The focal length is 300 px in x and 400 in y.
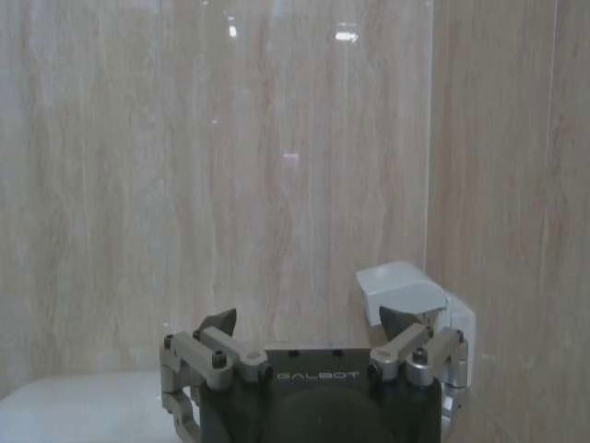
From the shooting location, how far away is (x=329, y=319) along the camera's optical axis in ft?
1.74

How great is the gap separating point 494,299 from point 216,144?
430 mm

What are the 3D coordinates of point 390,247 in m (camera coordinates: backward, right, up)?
(-0.520, 0.160, -0.026)

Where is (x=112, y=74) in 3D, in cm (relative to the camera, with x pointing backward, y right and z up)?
(-47.4, -30.0, 18.5)

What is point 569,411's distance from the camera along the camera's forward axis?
0.26 m

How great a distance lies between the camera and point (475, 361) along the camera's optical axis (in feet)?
1.26

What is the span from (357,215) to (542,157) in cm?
26.8

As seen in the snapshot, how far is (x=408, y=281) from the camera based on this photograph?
389 millimetres

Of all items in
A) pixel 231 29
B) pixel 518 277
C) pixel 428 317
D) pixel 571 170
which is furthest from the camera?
pixel 231 29

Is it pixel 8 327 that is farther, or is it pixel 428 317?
pixel 8 327

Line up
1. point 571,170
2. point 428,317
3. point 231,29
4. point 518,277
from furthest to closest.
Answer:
point 231,29 → point 428,317 → point 518,277 → point 571,170

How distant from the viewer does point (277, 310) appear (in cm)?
52.9

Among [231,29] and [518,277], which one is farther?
[231,29]

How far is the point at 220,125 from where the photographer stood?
492mm

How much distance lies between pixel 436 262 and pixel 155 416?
1.456 ft

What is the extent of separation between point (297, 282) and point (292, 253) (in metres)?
0.04

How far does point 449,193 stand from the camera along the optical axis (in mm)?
441

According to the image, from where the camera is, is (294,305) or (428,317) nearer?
(428,317)

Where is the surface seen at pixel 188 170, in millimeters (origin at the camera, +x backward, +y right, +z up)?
(-498, -185, 73)

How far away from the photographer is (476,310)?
14.99 inches

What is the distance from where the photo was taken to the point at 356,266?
523 millimetres

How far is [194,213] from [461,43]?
0.45 m

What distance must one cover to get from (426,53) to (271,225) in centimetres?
33.5
